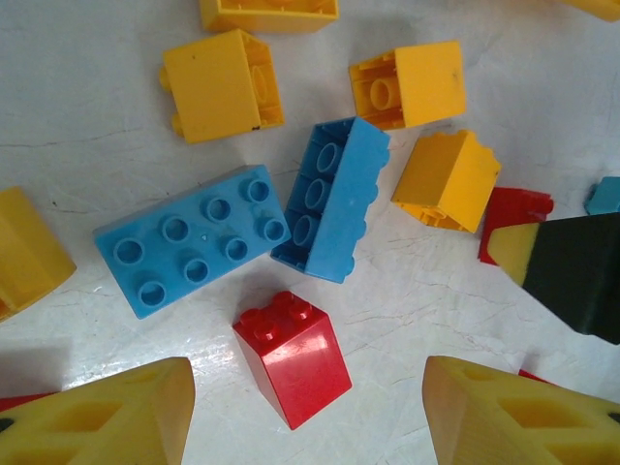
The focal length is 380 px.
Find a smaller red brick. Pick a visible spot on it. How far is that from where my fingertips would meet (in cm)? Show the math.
Where the fingertips would meet: pixel (307, 377), depth ≈ 9.3 cm
Smaller red brick: pixel (294, 353), depth ≈ 14.6 cm
Ahead = object depth - fingertip depth = 14.6 - 9.3 = 5.3 cm
Right of the fingertips ≈ -0.5 cm
Down from the fingertips ≈ 1.0 cm
Distance = √(ahead² + right² + down²) = √(5.3² + (-0.5)² + 1.0²) = 5.4 cm
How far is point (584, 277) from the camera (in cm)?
17.8
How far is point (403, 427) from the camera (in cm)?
23.1
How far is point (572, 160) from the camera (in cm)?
28.1
